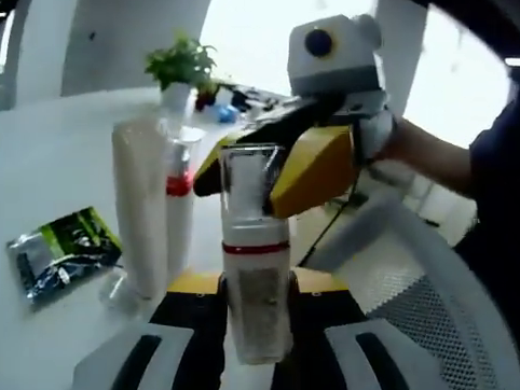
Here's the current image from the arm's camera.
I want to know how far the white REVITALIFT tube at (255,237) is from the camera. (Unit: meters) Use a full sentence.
In this image, the depth of the white REVITALIFT tube at (255,237) is roughly 0.084 m.
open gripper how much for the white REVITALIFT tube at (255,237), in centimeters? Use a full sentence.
The white REVITALIFT tube at (255,237) has a width of 2.6 cm.
